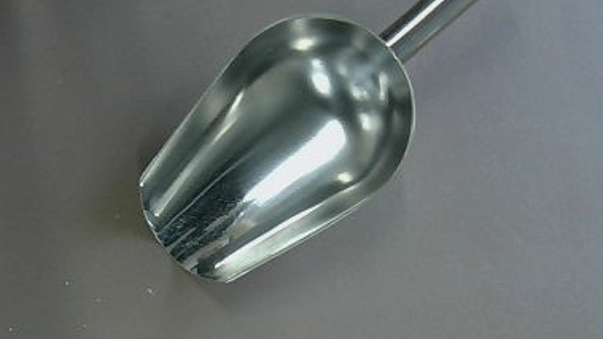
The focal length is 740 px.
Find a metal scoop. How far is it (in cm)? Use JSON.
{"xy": [288, 145], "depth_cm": 36.9}
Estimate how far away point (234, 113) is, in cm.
36.6
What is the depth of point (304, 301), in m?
0.395
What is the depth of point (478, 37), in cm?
40.4
